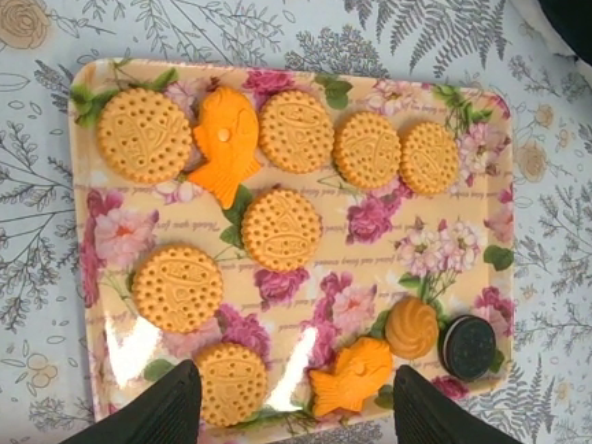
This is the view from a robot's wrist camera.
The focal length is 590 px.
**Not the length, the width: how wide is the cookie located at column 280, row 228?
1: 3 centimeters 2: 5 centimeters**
2

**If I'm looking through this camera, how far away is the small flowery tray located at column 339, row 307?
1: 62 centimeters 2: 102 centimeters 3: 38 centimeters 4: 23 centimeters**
3

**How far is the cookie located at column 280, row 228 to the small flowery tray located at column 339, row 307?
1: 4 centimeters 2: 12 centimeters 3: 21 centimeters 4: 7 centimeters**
4

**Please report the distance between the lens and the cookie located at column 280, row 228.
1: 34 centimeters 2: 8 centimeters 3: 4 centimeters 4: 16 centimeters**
1

